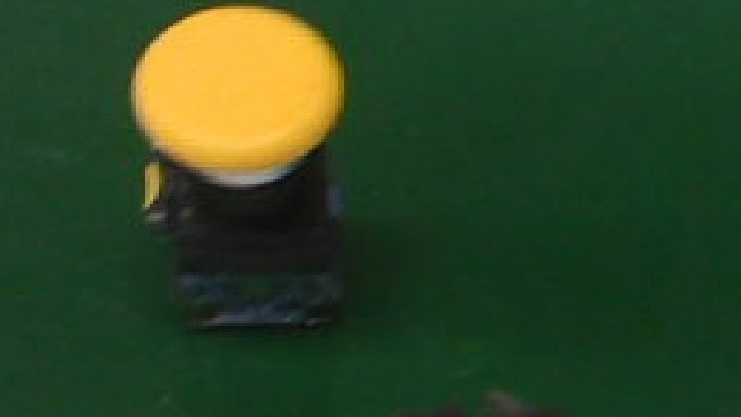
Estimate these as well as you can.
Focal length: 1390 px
How much is the width of the yellow button @ (237, 86)?
(1) 4 centimeters (2) 2 centimeters
=> (1)
What's the z-distance of the yellow button @ (237, 86) from the camera?
(1) 51 centimeters (2) 27 centimeters (3) 99 centimeters
=> (2)
